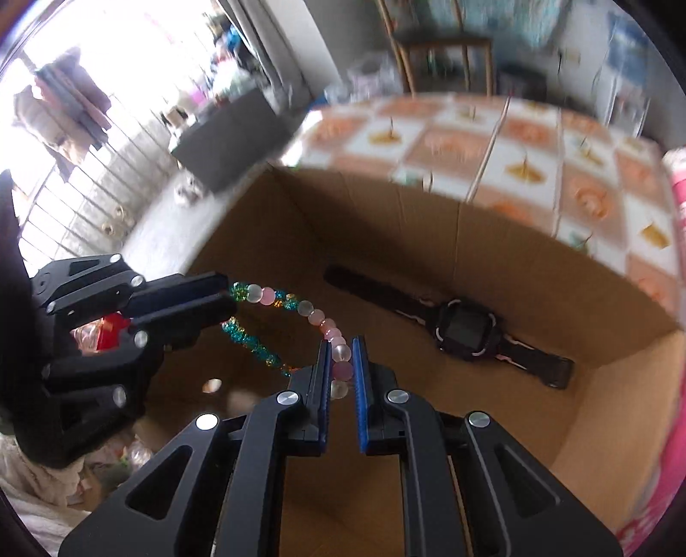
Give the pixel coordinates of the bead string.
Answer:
(300, 309)

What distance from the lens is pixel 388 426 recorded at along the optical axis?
0.239ft

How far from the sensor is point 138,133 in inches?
56.85

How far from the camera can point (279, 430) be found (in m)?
0.069

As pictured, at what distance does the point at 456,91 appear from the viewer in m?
1.028

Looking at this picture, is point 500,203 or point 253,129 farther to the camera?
point 253,129

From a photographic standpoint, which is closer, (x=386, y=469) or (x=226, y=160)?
(x=386, y=469)

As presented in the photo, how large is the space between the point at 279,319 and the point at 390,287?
11.4cm

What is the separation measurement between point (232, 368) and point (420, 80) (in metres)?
1.689

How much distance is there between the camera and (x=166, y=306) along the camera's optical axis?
11.1 cm

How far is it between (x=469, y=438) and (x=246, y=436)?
66mm

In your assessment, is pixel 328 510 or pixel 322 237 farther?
pixel 322 237

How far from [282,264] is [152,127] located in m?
2.391

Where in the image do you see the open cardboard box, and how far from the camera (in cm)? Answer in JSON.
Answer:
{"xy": [472, 232], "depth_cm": 13.5}

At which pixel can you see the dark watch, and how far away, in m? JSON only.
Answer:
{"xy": [467, 330], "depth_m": 0.181}

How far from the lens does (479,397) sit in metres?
0.167

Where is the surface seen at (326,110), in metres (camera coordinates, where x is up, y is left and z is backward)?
(0.331, 0.025, -0.428)

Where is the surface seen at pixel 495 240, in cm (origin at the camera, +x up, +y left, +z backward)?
(2.4, -8.7, -12.8)

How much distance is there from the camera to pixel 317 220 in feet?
0.760

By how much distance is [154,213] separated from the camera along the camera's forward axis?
5.439 ft
